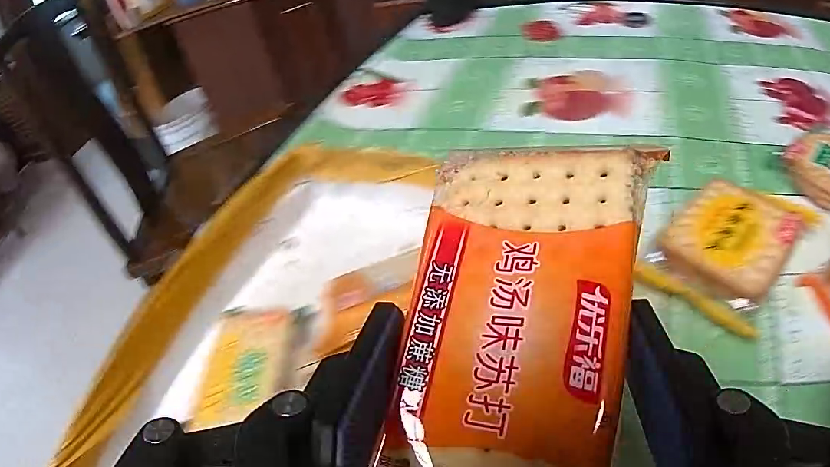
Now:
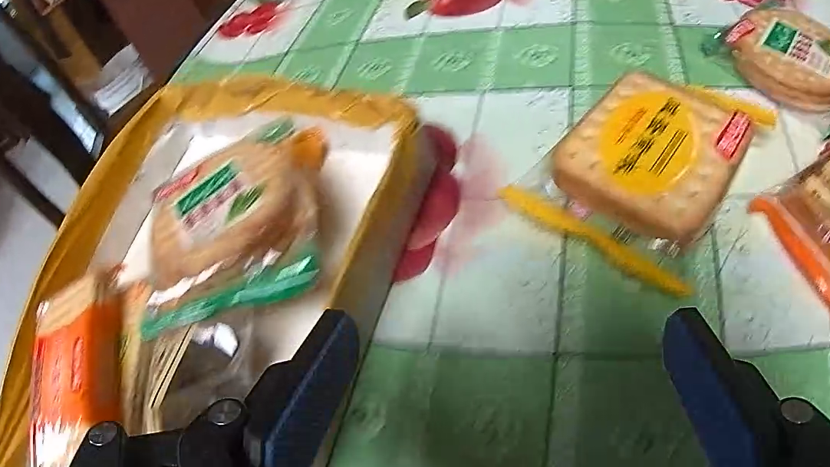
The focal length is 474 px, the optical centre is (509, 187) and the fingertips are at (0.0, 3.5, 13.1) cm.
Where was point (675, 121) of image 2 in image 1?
[749, 217]
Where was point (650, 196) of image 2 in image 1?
[731, 268]
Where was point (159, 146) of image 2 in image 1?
[288, 197]
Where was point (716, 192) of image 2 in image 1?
[778, 268]
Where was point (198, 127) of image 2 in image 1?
[331, 187]
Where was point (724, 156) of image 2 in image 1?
[783, 242]
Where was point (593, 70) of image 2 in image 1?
[683, 175]
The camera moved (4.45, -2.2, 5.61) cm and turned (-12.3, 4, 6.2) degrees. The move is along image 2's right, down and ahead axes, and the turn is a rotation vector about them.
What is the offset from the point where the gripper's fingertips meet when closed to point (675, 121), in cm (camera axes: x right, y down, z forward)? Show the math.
Match in image 1: (749, 217)
Lens distortion: too large to triangulate
Depth by eye ≈ 18.6 cm
Right of the camera ≈ 6.8 cm
Down from the camera ≈ -2.7 cm
Offset = (right, down, depth) − fingertips = (6.8, -2.7, 18.6) − (0.0, 3.5, 13.1) = (6.8, -6.2, 5.5) cm
Between the fingers? no
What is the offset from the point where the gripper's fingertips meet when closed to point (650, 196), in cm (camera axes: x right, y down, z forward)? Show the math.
Match in image 1: (731, 268)
Lens distortion: too large to triangulate
Depth by eye ≈ 16.7 cm
Right of the camera = (x − centre x) × depth / focal length = (650 − 509) × 16.7 / 474 = 5.0 cm
Down from the camera = (y − centre y) × depth / focal length = (196 − 187) × 16.7 / 474 = 0.3 cm
Offset = (right, down, depth) − fingertips = (5.0, 0.3, 16.7) − (0.0, 3.5, 13.1) = (5.0, -3.2, 3.6) cm
Between the fingers? no
